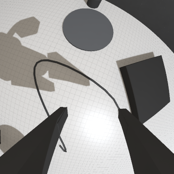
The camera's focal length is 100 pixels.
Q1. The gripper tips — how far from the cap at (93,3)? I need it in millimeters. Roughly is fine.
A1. 210 mm

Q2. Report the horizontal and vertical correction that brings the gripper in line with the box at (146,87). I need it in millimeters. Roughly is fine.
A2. 109 mm right / 10 mm up

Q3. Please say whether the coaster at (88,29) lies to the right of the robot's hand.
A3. Nope

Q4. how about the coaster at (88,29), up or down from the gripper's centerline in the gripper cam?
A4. Up

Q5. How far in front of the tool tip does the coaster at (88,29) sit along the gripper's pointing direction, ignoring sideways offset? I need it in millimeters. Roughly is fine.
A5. 89 mm

